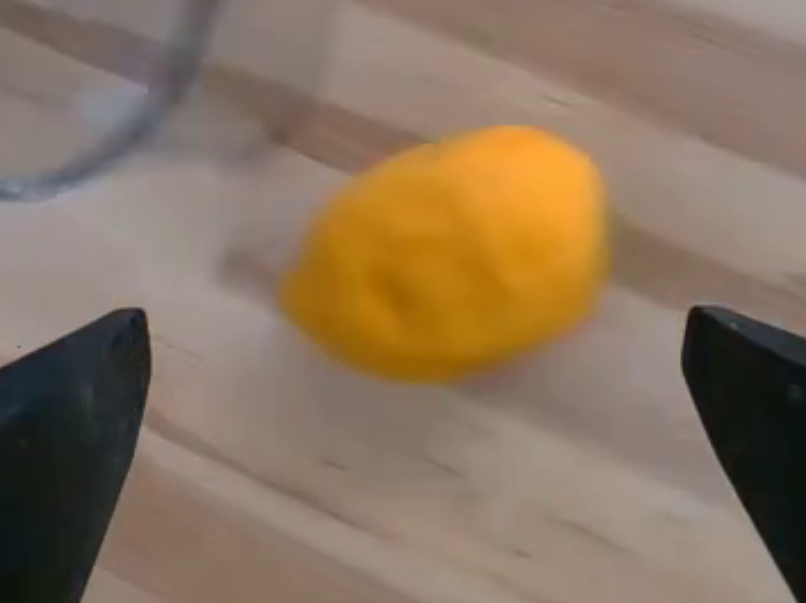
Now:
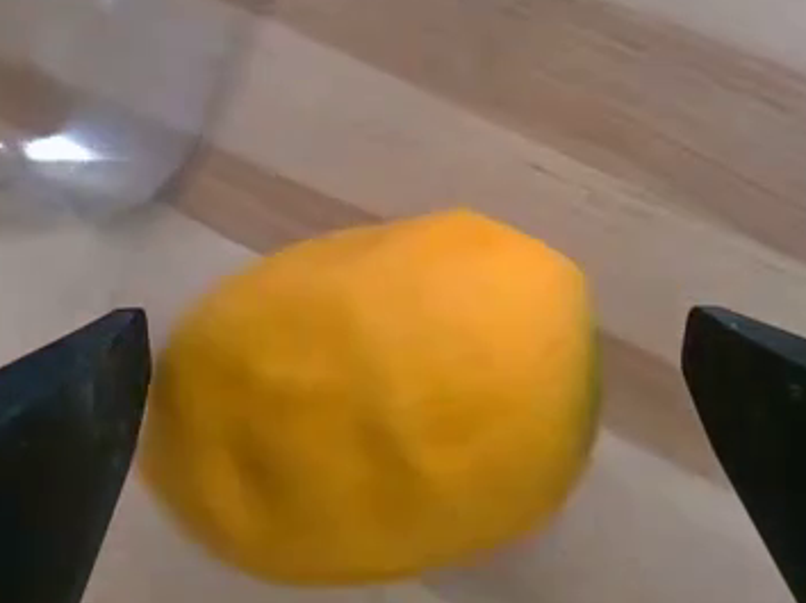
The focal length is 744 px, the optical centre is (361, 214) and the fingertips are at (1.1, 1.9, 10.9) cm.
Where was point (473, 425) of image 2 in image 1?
[536, 257]
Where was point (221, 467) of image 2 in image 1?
[368, 298]
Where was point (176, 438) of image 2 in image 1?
[332, 283]
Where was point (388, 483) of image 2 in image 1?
[481, 294]
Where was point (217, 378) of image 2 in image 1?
[360, 241]
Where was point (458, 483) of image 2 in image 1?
[528, 294]
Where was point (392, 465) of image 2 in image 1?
[486, 282]
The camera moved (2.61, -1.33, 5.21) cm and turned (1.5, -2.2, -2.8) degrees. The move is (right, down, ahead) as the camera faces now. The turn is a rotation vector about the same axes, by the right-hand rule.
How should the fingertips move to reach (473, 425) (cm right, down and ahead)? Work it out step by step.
Same point in image 1: (536, 257)
Lens distortion: small
Corrected for the turn = (536, 257) rotated by (-1.5, 2.2, 2.8) degrees = (564, 286)
Shift in y = 286 − 425 = -139 px
Pixels from centre = 286 − 214 = 72 px
Depth = (focal length × move down − pixels from centre × move ahead) / shift = (744 × (-1.33) − 72 × 5.21) / (-139) = (-989.52 − 375.12) / (-139) = -1364.64 / (-139) = 9.8 cm
Right of the camera = (x − centre x) × depth / focal length = (473 − 361) × 9.8 / 744 = 1.5 cm
Down from the camera = (y − centre y) × depth / focal length = (425 − 214) × 9.8 / 744 = 2.8 cm
From the fingertips = (right, down, depth) − fingertips = (1.5, 2.8, 9.8) − (1.1, 1.9, 10.9) = (0.4, 0.9, -1.1) cm
Is that point where the fingertips would close? yes
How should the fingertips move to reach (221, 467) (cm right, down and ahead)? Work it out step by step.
Same point in image 1: (368, 298)
Lens distortion: small
Corrected for the turn = (368, 298) rotated by (-1.5, 2.2, 2.8) degrees = (392, 319)
Shift in x = 392 − 221 = 171 px
Pixels from centre = 392 − 361 = 31 px
Depth = (focal length × move right − pixels from centre × move ahead) / shift = (744 × 2.61 − 31 × 5.21) / 171 = (1941.84 − 161.51) / 171 = 1780.33 / 171 = 10.4 cm
Right of the camera = (x − centre x) × depth / focal length = (221 − 361) × 10.4 / 744 = -2.0 cm
Down from the camera = (y − centre y) × depth / focal length = (467 − 214) × 10.4 / 744 = 3.5 cm
From the fingertips = (right, down, depth) − fingertips = (-2.0, 3.5, 10.4) − (1.1, 1.9, 10.9) = (-3.1, 1.6, -0.5) cm
Is that point where the fingertips would close? maybe
